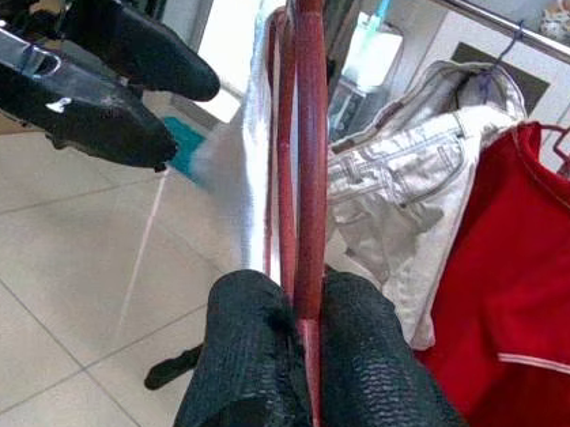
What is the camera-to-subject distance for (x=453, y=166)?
0.725 m

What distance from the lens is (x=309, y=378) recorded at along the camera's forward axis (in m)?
0.073

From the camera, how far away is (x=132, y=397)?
1028 mm

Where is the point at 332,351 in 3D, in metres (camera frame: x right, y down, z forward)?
(0.006, 0.019, 0.073)

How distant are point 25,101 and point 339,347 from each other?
146 mm

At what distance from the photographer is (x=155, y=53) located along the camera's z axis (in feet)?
0.809

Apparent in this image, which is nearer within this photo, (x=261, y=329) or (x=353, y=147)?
(x=261, y=329)

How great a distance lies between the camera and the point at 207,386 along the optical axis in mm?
64

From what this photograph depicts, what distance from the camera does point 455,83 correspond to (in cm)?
84.8

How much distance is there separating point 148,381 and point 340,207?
54.0 centimetres

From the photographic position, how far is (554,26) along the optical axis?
1492 mm

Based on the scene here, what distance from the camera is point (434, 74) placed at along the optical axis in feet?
2.836

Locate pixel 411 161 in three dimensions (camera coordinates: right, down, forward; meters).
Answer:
(0.172, -0.070, 0.759)

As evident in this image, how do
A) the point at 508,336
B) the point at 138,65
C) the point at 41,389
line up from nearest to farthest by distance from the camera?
the point at 138,65
the point at 508,336
the point at 41,389

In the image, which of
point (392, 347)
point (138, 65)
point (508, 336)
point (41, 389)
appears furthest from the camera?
point (41, 389)

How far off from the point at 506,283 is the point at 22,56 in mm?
709

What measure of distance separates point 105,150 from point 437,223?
2.048 ft

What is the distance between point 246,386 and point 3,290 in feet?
4.099

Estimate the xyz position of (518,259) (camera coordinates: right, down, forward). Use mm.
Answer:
(314, 62, 749)

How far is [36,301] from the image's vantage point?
1.149 meters

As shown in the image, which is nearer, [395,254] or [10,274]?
[395,254]

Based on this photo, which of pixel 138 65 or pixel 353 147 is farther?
pixel 353 147

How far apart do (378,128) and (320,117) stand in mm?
799
